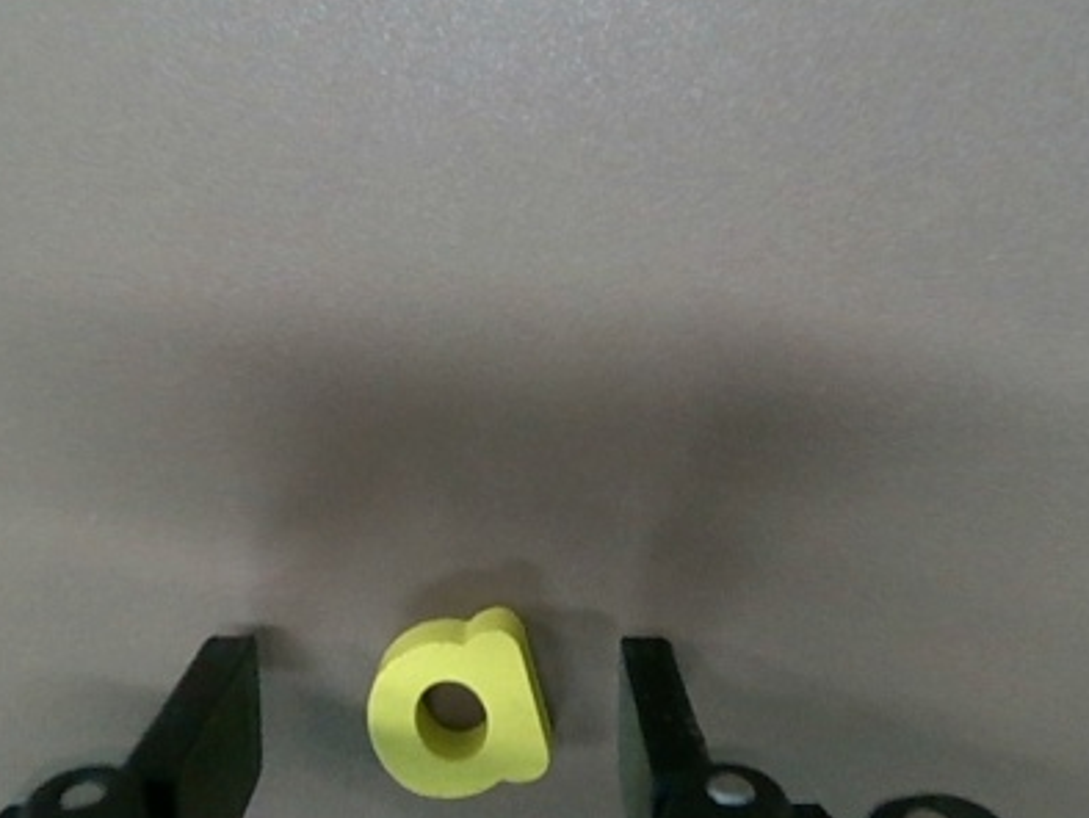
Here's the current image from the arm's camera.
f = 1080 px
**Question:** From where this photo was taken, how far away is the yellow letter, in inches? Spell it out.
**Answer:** Six inches.

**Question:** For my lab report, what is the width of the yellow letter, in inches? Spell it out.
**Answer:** One inch.

